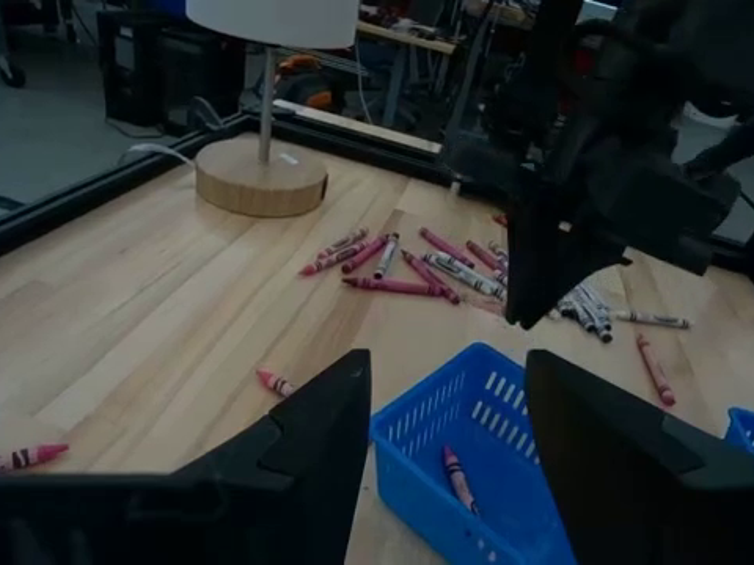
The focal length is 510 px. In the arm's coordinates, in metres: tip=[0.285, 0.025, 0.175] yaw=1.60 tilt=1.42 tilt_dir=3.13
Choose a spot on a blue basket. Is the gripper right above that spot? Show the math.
Blue basket: pixel (461, 413)
Where the gripper would land: below the image
Error right in the image ≈ 0.060 m
Error up in the image ≈ 0.167 m
Image right, in the arm's axes = (cos(yaw), sin(yaw)) = (cos(1.60), sin(1.60)) = (-0.029, 1.000)
Image up, in the arm's axes = (-sin(yaw), cos(yaw)) = (-1.000, -0.029)
Move = error right * image right + error up * image up = 0.060 * (-0.029, 1.000) + 0.167 * (-1.000, -0.029) = (-0.169, 0.055) m
New position = tip + move = (0.285, 0.025) + (-0.169, 0.055) = (0.116, 0.080) m
Length of the move = sqrt((-0.169)^2 + 0.055^2) = 0.178 m
Lined up (within 0.02 m)? 0.178 >= 0.02, so no
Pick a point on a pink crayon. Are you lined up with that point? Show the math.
Pink crayon: pixel (440, 244)
Where the gripper would land: below the image
Error right in the image ≈ 0.057 m
Error up in the image ≈ 0.420 m
Image right, in the arm's axes = (cos(yaw), sin(yaw)) = (cos(1.60), sin(1.60)) = (-0.029, 1.000)
Image up, in the arm's axes = (-sin(yaw), cos(yaw)) = (-1.000, -0.029)
Move = error right * image right + error up * image up = 0.057 * (-0.029, 1.000) + 0.420 * (-1.000, -0.029) = (-0.422, 0.045) m
New position = tip + move = (0.285, 0.025) + (-0.422, 0.045) = (-0.137, 0.070) m
Length of the move = sqrt((-0.422)^2 + 0.045^2) = 0.424 m
Lined up (within 0.02 m)? 0.424 >= 0.02, so no
